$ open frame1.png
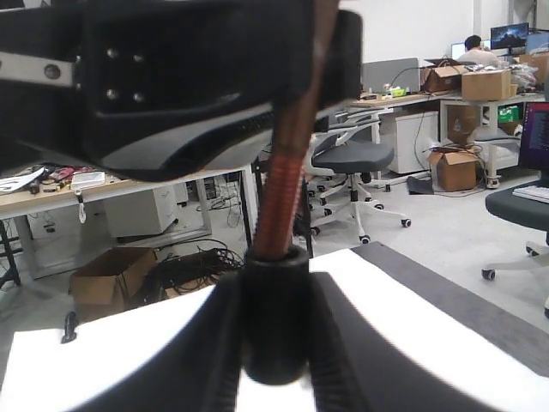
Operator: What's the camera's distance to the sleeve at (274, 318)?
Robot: around 10.5 cm
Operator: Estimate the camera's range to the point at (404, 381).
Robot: around 6.8 cm
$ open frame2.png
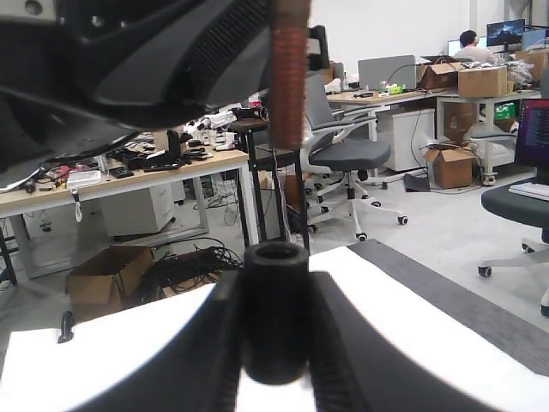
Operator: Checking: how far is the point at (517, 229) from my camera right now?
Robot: around 243.7 cm
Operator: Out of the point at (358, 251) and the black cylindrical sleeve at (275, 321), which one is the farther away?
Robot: the point at (358, 251)
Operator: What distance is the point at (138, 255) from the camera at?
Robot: around 224.4 cm
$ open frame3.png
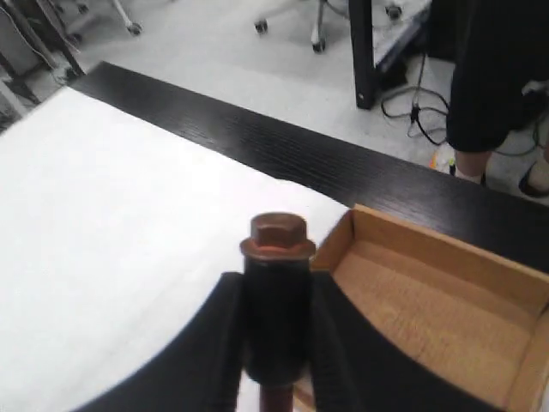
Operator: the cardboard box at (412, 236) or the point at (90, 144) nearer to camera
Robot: the cardboard box at (412, 236)
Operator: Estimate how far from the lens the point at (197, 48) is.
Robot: around 230.2 cm
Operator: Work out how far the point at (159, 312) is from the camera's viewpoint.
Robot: around 40.1 cm
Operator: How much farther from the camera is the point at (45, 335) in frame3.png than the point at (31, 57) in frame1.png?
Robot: 28.4 cm
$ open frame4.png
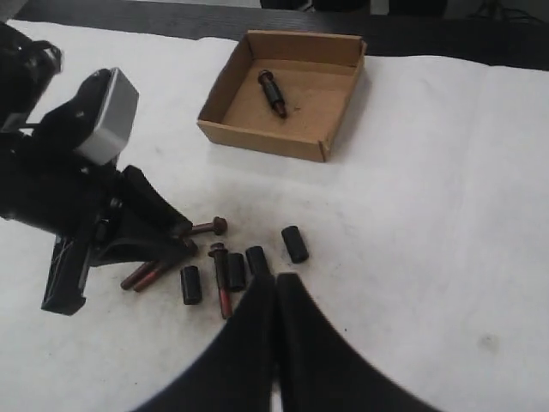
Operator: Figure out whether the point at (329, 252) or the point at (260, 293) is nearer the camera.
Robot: the point at (260, 293)
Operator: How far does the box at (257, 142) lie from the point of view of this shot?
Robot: around 46.7 cm
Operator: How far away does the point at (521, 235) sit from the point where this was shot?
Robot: around 37.8 cm
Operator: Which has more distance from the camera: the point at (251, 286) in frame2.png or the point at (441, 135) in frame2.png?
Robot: the point at (441, 135) in frame2.png
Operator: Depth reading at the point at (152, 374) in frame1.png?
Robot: around 6.9 cm
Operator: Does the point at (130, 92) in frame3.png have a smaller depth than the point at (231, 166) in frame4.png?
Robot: no
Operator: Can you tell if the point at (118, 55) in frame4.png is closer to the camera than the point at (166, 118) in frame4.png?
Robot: no
